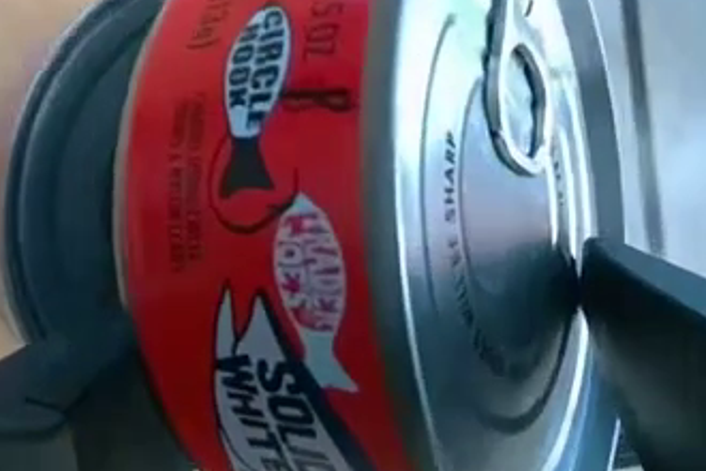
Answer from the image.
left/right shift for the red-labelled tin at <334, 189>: left by 0.011m
